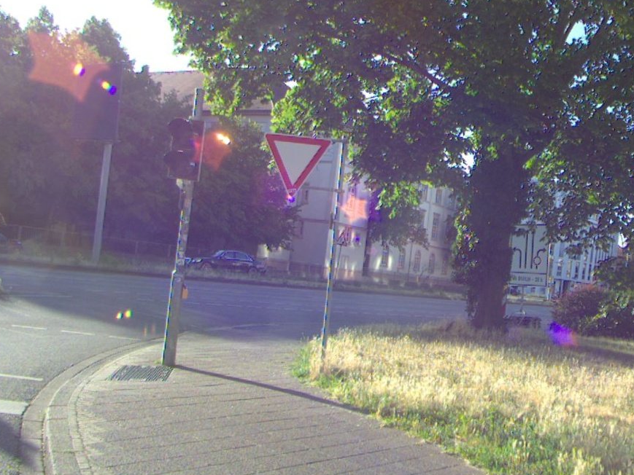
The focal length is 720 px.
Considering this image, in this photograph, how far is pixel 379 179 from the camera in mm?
10692

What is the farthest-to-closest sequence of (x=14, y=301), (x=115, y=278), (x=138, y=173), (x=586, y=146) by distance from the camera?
(x=138, y=173), (x=115, y=278), (x=14, y=301), (x=586, y=146)

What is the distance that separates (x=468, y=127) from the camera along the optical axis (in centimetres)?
972

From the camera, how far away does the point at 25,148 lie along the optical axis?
140ft

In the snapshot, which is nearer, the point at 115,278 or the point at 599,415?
the point at 599,415

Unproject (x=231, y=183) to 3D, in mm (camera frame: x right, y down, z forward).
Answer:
(-5379, -3323, 48853)

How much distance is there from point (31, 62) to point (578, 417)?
5218cm

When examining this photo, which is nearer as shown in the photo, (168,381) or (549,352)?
(168,381)

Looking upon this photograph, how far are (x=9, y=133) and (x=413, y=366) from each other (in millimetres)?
38381

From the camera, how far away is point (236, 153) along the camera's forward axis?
53102 mm

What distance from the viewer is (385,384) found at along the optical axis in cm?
766

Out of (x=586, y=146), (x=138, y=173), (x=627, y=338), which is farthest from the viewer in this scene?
(x=138, y=173)

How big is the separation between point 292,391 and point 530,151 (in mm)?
10209

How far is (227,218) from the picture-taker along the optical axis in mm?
48254

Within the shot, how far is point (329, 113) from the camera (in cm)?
1075

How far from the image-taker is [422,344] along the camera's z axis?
43.3ft

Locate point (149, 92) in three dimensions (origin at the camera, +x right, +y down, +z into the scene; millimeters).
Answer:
(-11402, -9594, 53207)

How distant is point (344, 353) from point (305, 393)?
2941 millimetres

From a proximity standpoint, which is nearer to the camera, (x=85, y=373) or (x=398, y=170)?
(x=85, y=373)

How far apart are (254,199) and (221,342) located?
130 ft

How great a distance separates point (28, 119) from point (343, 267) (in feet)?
97.2

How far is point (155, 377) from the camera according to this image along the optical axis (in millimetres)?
8727

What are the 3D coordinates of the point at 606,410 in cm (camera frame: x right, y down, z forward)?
(303, 175, 713)
